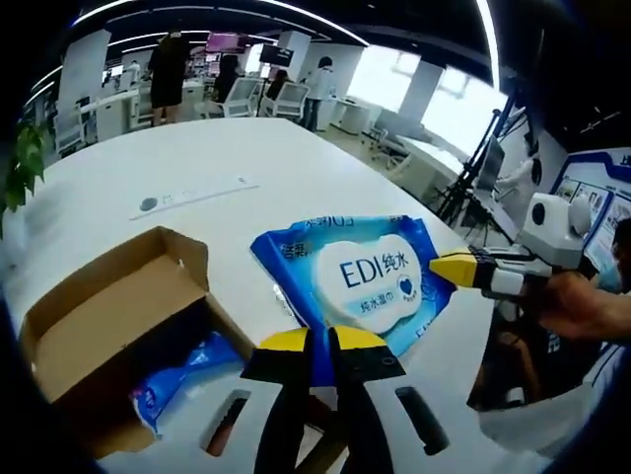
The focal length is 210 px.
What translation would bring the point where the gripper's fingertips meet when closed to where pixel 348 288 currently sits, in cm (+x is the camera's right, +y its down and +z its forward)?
(1.9, -1.6, 0.6)

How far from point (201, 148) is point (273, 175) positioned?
0.26 metres

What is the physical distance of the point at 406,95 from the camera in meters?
3.72

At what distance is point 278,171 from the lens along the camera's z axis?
500mm

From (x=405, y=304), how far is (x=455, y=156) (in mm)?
4608

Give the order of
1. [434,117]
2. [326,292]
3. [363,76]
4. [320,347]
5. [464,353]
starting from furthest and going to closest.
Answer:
1. [363,76]
2. [434,117]
3. [464,353]
4. [326,292]
5. [320,347]

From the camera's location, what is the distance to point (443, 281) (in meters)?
0.18

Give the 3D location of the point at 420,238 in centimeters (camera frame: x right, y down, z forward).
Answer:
(9.7, 0.4, 19.2)

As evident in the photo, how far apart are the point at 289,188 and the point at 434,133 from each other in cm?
453.5

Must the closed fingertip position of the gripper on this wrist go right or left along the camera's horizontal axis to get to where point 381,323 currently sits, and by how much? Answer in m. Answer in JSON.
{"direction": "right", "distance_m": 0.042}

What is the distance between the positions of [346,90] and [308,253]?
5.89 m

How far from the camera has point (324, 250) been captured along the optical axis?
13.6 centimetres

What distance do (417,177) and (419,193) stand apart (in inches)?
8.76

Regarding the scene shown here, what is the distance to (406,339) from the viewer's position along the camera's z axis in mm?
136

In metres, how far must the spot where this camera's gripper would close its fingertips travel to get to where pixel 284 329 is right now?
0.13

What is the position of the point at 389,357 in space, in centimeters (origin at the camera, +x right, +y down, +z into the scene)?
(2.9, 5.3, 7.5)

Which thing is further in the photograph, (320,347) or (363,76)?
(363,76)

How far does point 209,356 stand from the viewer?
13.5cm

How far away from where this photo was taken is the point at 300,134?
0.80 meters

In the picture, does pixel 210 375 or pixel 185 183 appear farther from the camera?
pixel 185 183

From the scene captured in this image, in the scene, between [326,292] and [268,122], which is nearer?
[326,292]

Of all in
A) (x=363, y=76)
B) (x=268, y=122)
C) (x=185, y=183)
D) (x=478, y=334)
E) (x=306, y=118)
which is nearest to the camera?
(x=478, y=334)

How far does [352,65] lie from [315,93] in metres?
2.78

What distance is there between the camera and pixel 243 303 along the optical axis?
23.4 cm

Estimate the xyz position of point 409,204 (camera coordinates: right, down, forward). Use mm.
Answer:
(263, -91, 594)

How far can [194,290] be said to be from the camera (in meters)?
0.14

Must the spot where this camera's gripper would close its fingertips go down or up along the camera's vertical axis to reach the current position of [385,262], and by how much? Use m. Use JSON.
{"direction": "up", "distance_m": 0.029}
